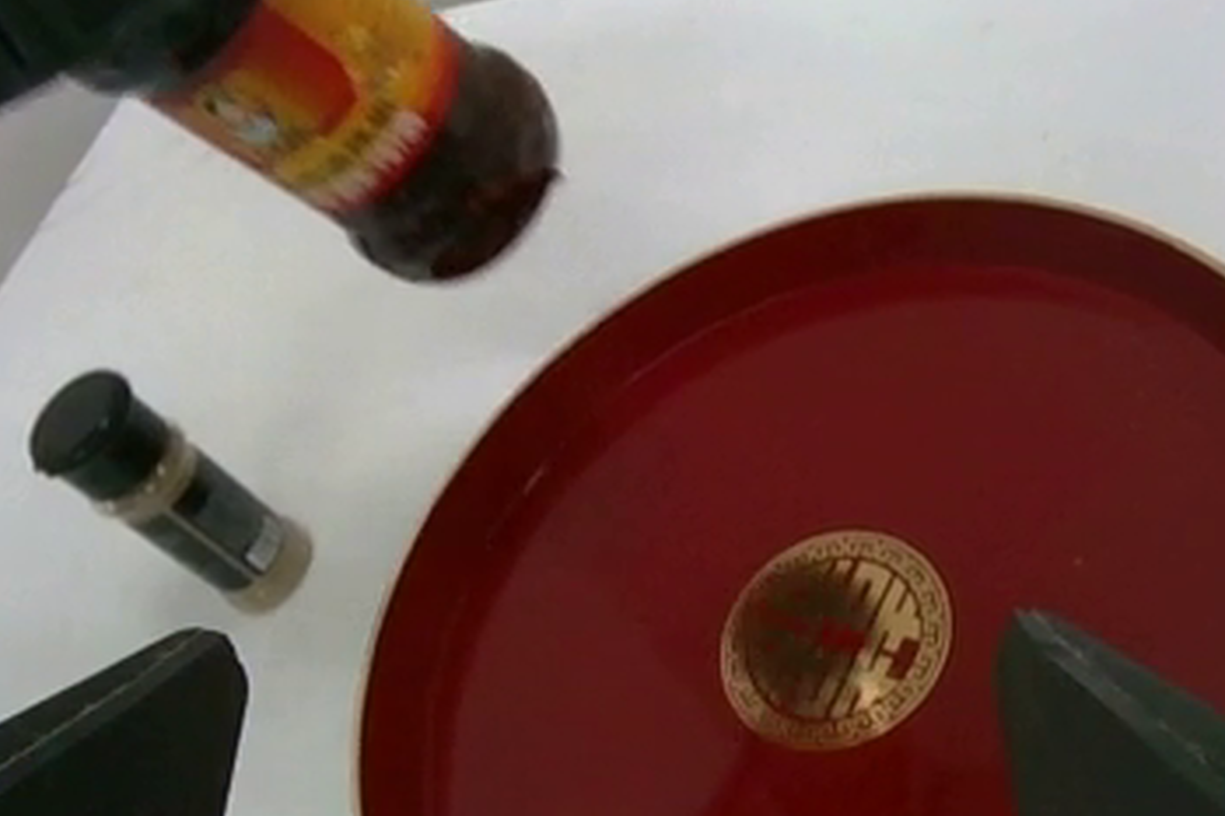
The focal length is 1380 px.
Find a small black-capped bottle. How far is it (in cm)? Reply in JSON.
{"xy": [99, 443], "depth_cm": 44.6}
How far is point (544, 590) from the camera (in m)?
0.459
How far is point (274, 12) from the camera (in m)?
0.284
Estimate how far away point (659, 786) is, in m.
0.398
